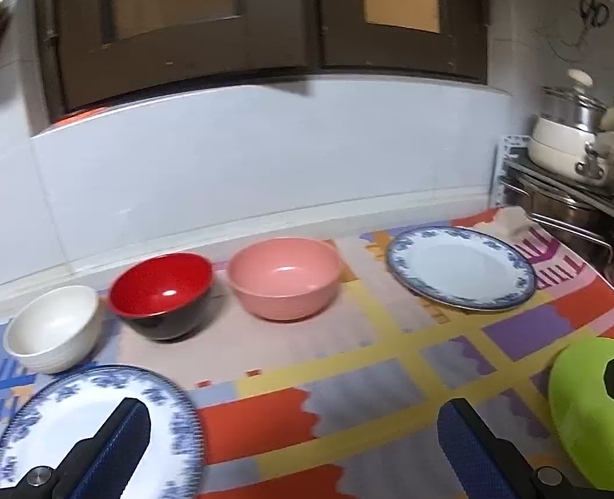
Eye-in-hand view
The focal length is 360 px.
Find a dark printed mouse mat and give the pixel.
I can't see the dark printed mouse mat here.

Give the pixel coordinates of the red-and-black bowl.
(161, 294)

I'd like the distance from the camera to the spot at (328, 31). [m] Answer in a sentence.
The spot at (328, 31) sits 0.471 metres from the camera.

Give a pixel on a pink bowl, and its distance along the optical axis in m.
(285, 277), 0.431 metres

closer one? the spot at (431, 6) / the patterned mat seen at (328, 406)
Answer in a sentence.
Between the patterned mat seen at (328, 406) and the spot at (431, 6), the nearer to the camera turns out to be the patterned mat seen at (328, 406).

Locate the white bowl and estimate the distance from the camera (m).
(55, 327), 0.358 metres

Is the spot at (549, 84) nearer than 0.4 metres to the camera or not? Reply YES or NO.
NO

